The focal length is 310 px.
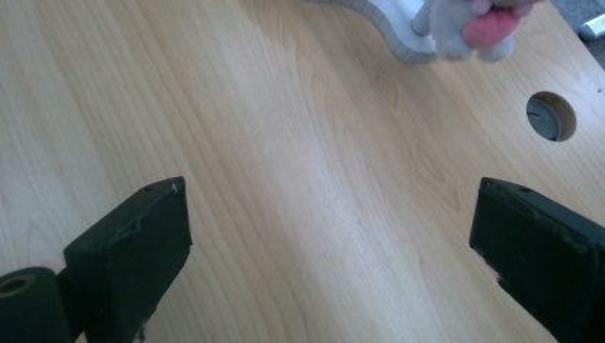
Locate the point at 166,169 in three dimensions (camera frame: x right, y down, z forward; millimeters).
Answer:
(-101, -1, 231)

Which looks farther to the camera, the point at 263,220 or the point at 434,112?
the point at 434,112

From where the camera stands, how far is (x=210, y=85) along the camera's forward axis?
25.1 centimetres

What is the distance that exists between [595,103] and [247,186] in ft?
1.09

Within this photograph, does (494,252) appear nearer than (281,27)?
Yes

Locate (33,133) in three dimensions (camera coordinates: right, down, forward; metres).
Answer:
(-0.197, -0.028, 0.226)

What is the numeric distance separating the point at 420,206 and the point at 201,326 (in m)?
0.18

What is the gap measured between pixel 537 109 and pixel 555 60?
0.06 m

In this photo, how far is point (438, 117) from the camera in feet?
0.88

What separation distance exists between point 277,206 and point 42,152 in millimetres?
176

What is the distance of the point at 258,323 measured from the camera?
0.705 ft

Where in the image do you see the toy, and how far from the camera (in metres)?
[474, 25], 0.192 metres

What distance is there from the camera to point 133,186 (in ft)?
0.74

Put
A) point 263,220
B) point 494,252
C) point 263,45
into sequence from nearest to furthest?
point 494,252, point 263,220, point 263,45

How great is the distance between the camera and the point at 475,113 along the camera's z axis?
27.5cm

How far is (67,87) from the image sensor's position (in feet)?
0.78

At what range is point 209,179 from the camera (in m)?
0.23

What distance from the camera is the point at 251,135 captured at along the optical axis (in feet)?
0.80
